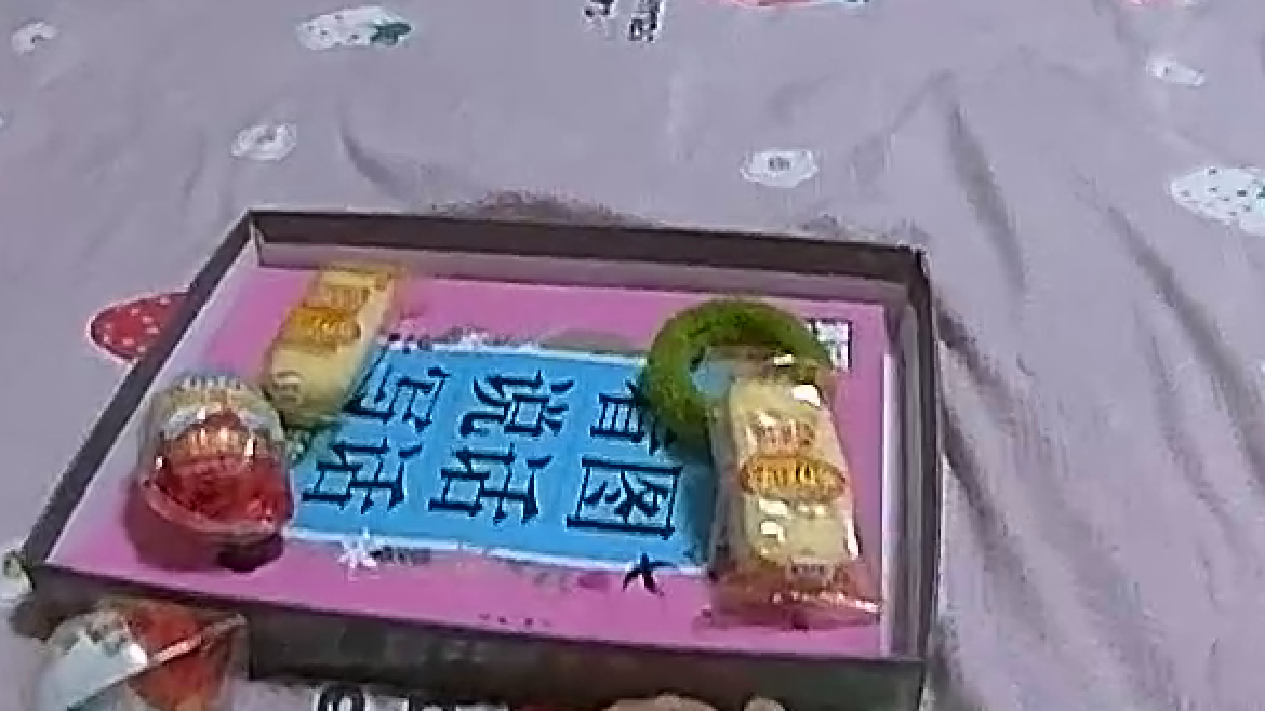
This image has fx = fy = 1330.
left or right: which way should the tray at (909, 500) move to be centred horizontally in the shot?
Left.
From what you can see, is the tray at (909, 500) too wide to fit between fingers opened to 20 cm? Return a boolean.
True
